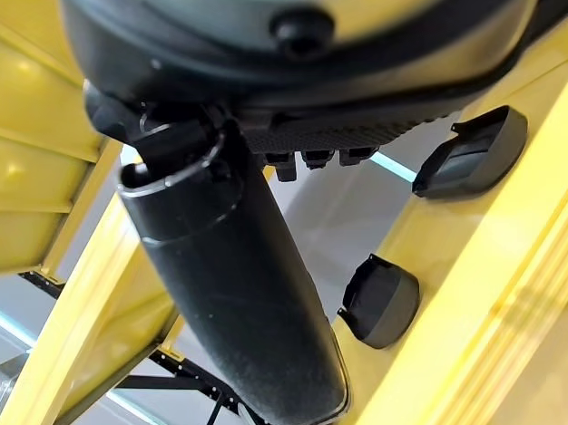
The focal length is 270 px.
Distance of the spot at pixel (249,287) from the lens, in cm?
Roughly 6 centimeters from the viewpoint.
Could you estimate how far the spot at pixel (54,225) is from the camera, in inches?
Close to 26 inches.
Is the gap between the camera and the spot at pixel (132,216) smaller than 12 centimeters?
yes
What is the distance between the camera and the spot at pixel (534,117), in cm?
Around 37 centimeters.
